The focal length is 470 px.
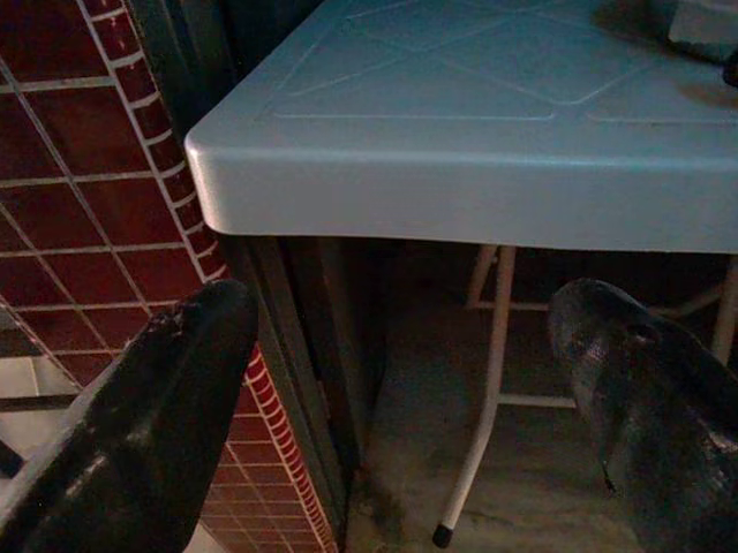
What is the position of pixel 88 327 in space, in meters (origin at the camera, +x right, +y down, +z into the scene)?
(-0.202, 0.037, 0.330)

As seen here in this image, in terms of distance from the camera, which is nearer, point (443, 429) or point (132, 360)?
point (132, 360)

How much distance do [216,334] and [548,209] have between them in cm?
15.4

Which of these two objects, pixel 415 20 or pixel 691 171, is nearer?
pixel 691 171

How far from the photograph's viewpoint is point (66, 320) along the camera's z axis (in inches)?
12.81

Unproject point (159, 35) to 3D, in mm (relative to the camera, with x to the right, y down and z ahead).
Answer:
(-107, -121, 234)

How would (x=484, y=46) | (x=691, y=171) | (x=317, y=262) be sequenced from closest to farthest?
(x=691, y=171)
(x=484, y=46)
(x=317, y=262)

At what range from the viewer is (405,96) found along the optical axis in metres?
0.232

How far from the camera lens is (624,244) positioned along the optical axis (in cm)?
19.7

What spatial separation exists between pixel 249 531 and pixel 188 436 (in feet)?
2.156

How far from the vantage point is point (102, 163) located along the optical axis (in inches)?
9.64

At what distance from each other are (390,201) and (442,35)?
0.574 feet

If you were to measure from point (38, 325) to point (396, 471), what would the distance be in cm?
64.0

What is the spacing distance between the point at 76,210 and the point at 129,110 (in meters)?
0.075

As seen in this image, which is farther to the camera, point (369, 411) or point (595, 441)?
point (369, 411)

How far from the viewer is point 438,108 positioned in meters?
0.219

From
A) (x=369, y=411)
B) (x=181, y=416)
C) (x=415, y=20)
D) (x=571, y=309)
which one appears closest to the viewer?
(x=181, y=416)

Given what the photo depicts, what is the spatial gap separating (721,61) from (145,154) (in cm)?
30.1

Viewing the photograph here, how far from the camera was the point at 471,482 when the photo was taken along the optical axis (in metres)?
0.742

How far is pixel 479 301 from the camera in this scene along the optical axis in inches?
40.62

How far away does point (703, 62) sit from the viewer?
243 millimetres

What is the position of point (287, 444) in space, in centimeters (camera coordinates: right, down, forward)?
(-8.5, 16.9, 46.6)

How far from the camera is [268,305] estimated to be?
39.9 cm
